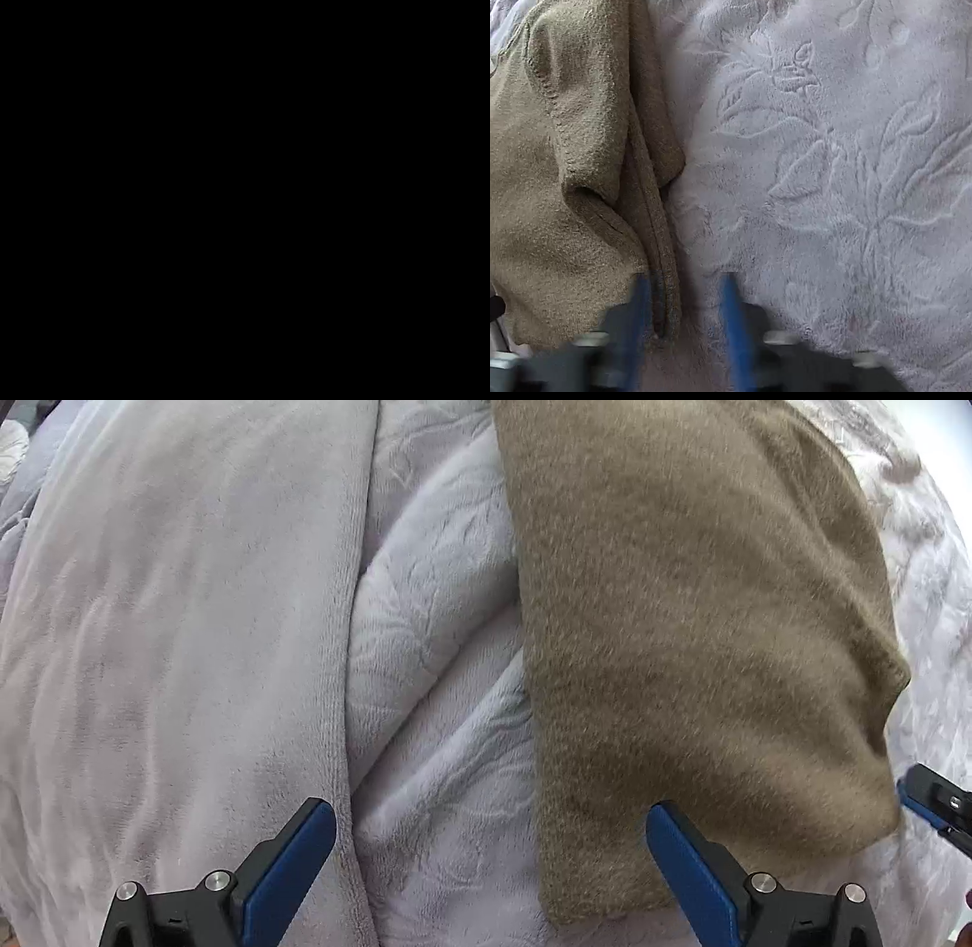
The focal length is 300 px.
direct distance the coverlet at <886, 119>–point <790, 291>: 8 centimeters
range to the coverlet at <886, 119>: 11 centimeters
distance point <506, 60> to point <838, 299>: 34 centimeters
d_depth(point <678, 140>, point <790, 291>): 3 centimeters
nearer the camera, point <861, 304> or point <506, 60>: point <861, 304>
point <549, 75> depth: 17 centimeters
